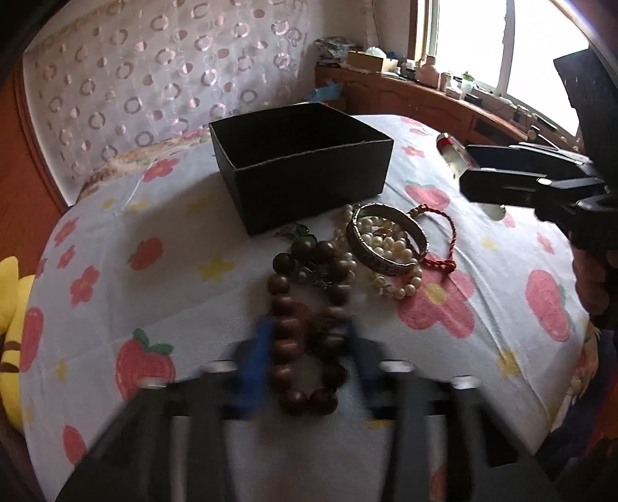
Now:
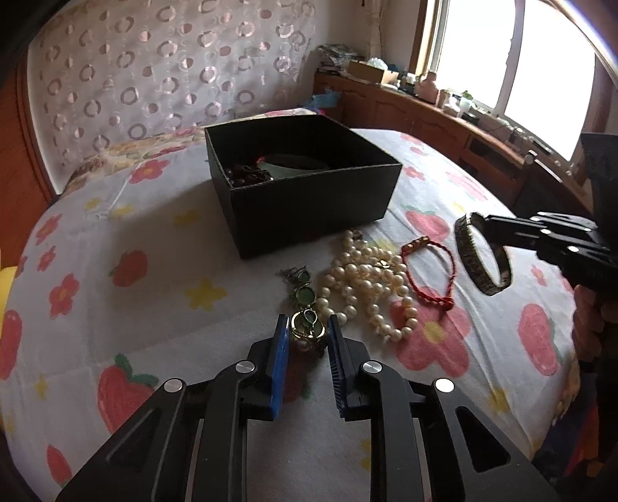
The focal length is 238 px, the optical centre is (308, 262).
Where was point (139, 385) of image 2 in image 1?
[155, 355]
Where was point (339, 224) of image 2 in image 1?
[340, 199]
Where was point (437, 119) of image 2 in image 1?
[440, 102]
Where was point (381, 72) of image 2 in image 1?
[380, 60]
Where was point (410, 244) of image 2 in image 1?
[409, 213]
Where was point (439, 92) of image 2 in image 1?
[440, 75]
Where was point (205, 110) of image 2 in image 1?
[210, 112]
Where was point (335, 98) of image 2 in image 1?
[338, 90]
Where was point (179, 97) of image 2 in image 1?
[182, 102]
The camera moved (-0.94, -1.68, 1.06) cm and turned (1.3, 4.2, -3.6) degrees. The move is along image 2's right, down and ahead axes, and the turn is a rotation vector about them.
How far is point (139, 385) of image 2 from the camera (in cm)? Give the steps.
Match in image 1: (155, 355)
Lens distortion: too large to triangulate
Estimated depth ≈ 9.4 cm
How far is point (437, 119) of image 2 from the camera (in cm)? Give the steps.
Match in image 1: (440, 102)
Lens distortion: too large to triangulate
Estimated depth ≈ 102.3 cm
